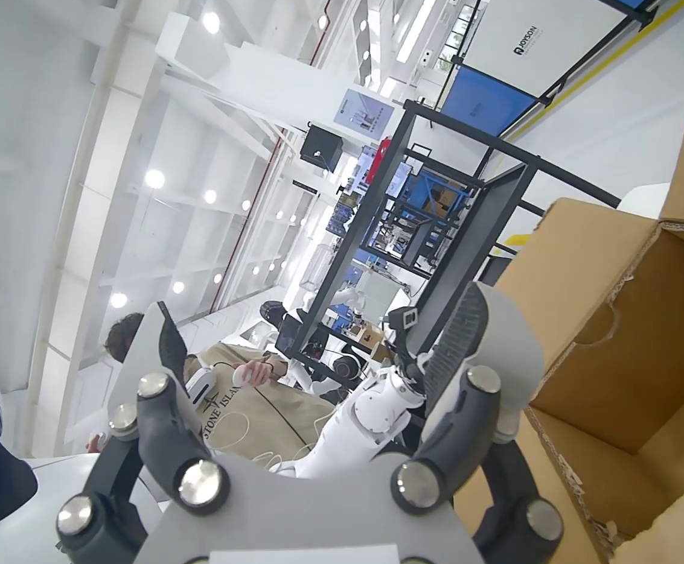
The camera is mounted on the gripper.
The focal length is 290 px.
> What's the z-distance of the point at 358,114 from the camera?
Roughly 141.5 inches.
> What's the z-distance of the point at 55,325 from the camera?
Roughly 164.3 inches.
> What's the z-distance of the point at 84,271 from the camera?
Roughly 160.6 inches.
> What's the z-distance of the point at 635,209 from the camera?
Roughly 20.3 inches.
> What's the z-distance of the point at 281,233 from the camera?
Roughly 243.7 inches.
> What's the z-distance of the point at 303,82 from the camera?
Roughly 144.2 inches.
